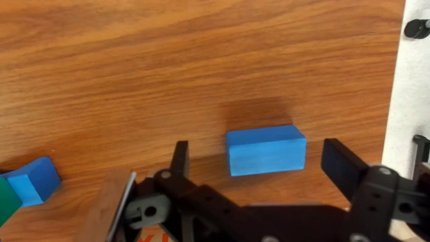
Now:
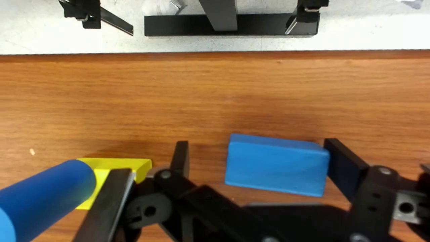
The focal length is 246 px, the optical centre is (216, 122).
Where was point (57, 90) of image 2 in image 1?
out of view
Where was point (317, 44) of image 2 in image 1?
out of view
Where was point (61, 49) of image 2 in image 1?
out of view
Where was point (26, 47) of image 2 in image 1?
out of view
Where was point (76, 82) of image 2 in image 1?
out of view
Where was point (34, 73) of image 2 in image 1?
out of view
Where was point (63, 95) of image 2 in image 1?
out of view
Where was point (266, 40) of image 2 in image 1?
out of view
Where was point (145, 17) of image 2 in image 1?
out of view
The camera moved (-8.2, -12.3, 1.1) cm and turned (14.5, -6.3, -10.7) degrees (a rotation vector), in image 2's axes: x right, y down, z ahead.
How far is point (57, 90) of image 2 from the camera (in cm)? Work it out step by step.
Same point in image 1: out of view, so can't triangulate
Depth: about 20.0 cm
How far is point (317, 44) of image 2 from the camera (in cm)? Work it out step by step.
Same point in image 1: out of view, so can't triangulate
Depth: about 85.8 cm
